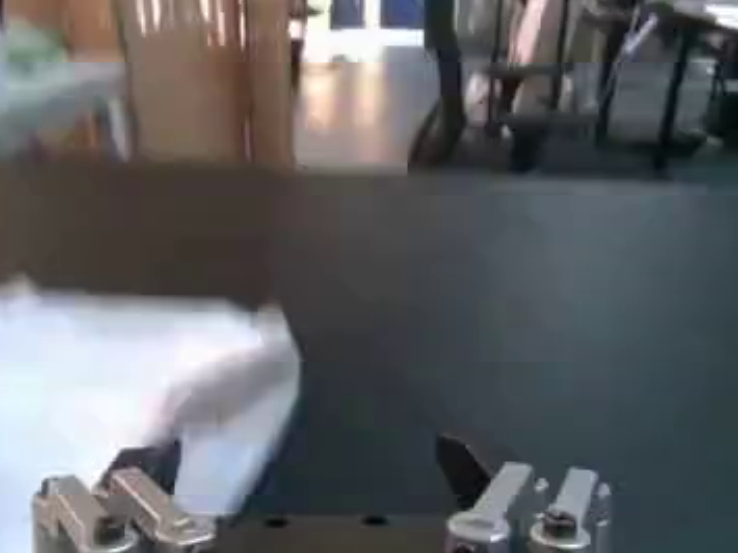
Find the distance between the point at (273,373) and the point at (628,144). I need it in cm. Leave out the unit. 360.0
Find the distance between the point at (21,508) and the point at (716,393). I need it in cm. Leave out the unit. 30.2
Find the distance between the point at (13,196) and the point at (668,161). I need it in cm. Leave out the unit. 335.1
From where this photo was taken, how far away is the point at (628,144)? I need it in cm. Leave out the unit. 359.0
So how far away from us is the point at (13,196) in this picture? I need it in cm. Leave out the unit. 56.1
